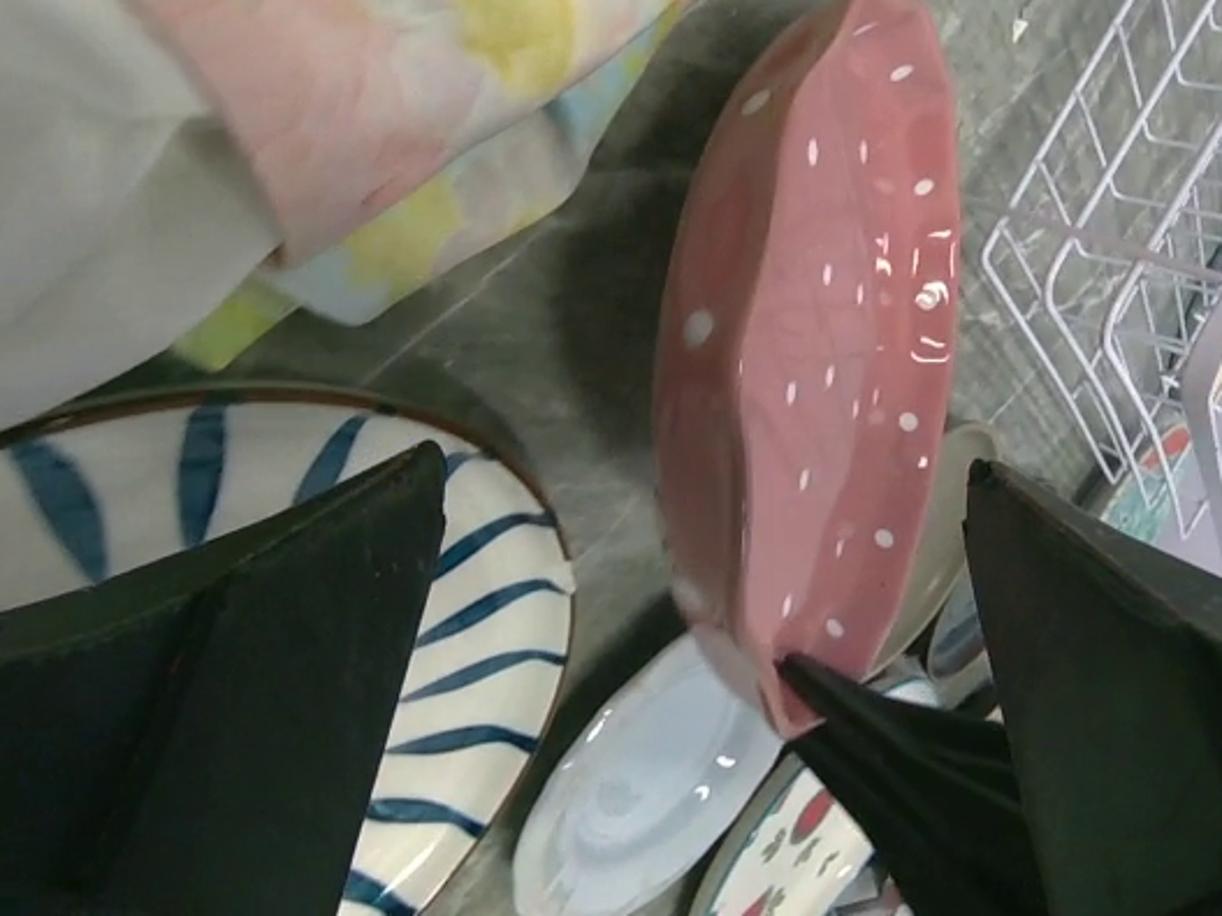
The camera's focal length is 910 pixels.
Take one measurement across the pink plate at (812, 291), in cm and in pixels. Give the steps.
True size ≈ 16.2 cm
Edges: (773, 723), (836, 0)
Apparent size = sqrt((836 - 773)^2 + (723 - 0)^2) = 726 px
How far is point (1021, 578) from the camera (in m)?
0.12
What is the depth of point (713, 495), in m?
0.17
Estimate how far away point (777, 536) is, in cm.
22.7
